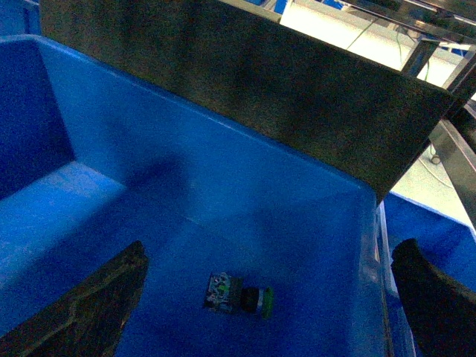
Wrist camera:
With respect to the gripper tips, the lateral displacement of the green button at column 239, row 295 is 14 mm left.
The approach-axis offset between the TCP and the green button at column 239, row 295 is 148 mm.
